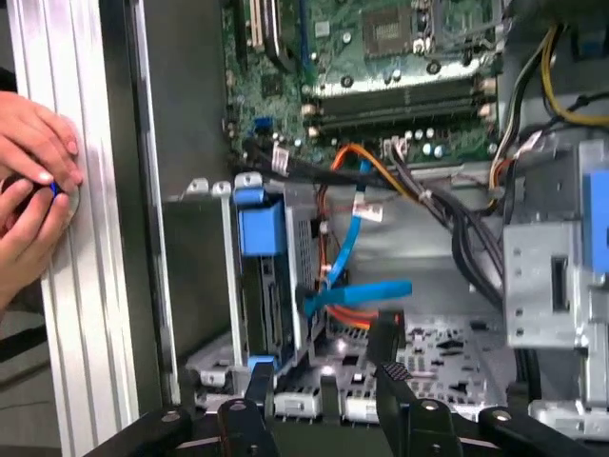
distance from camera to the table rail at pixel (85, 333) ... 47.5 cm
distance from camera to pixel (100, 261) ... 46.3 cm
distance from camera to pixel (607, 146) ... 17.4 cm
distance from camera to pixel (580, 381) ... 18.8 cm
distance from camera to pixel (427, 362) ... 27.8 cm
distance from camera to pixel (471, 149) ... 32.2 cm
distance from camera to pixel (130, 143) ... 22.8 cm
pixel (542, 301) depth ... 18.5 cm
